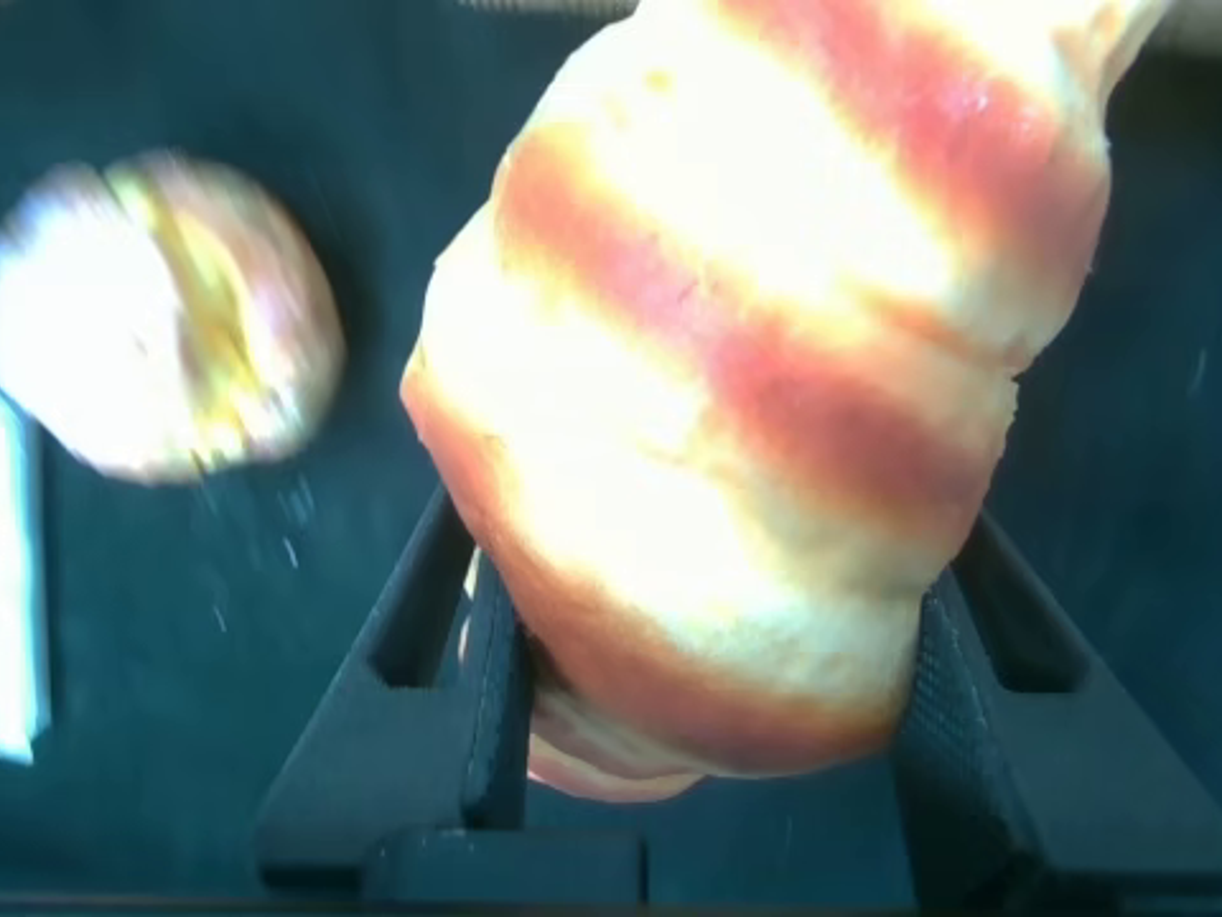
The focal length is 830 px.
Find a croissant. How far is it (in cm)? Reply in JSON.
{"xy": [765, 383], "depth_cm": 6.9}
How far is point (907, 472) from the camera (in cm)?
7.3
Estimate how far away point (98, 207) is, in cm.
18.4
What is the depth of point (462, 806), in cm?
6.3
